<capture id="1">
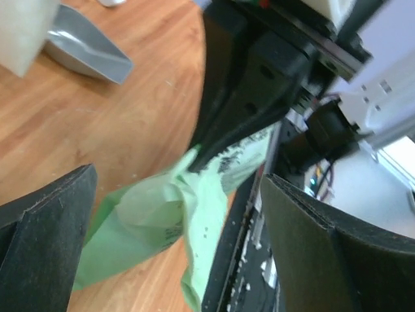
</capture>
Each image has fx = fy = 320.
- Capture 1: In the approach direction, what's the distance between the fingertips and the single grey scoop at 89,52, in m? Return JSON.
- {"value_m": 0.297}
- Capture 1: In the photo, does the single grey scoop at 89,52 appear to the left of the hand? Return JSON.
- {"value": true}
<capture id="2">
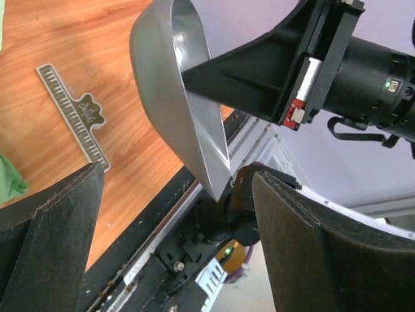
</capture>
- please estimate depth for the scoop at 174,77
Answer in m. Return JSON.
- {"value_m": 0.181}
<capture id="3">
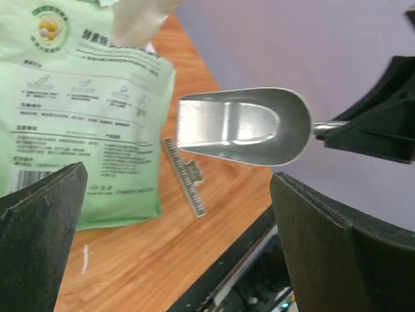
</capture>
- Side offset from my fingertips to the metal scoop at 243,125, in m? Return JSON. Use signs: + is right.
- {"right_m": 0.064}
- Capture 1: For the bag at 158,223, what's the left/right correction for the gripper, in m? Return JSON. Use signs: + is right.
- {"right_m": -0.012}
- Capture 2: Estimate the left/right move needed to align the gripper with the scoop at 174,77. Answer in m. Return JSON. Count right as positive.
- {"right_m": -0.003}
